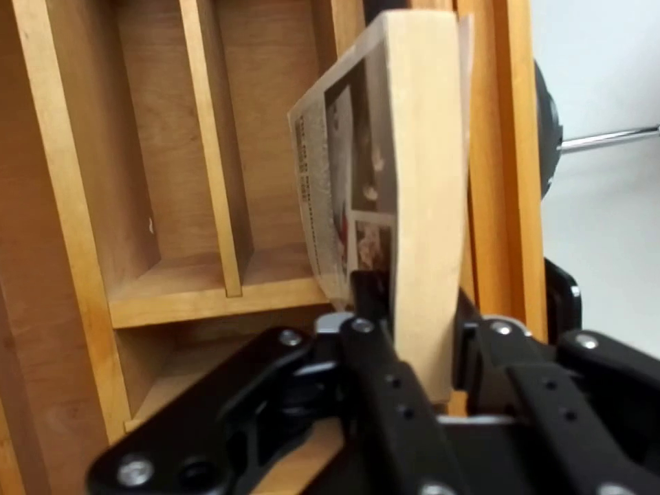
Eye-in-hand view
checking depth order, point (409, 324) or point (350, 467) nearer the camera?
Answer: point (350, 467)
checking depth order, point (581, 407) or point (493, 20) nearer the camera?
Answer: point (581, 407)
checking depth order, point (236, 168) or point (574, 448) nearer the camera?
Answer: point (574, 448)
